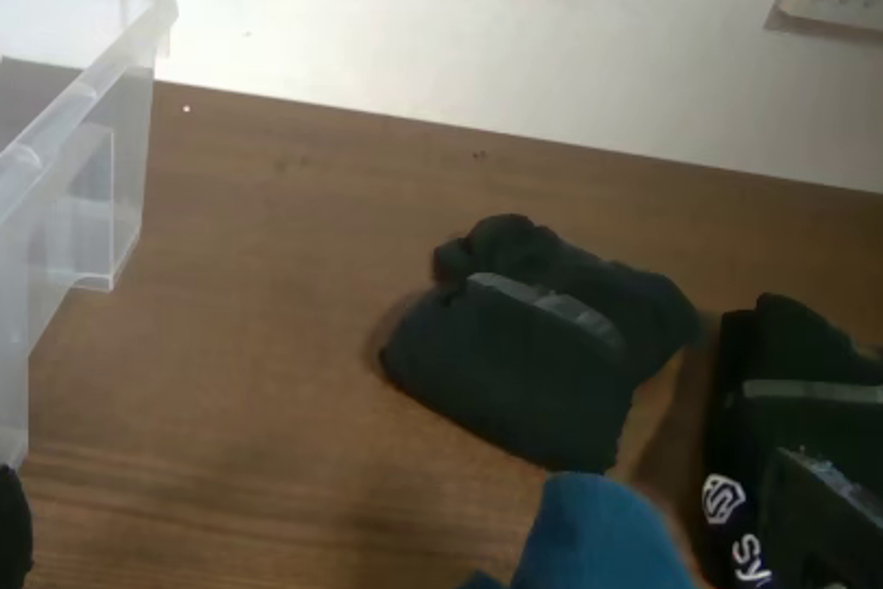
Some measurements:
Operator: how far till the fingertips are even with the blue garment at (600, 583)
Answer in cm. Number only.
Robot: 3.9
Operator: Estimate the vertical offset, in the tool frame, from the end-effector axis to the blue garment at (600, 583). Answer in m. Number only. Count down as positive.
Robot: +0.062
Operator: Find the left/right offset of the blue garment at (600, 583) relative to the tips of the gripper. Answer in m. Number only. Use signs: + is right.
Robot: +0.052
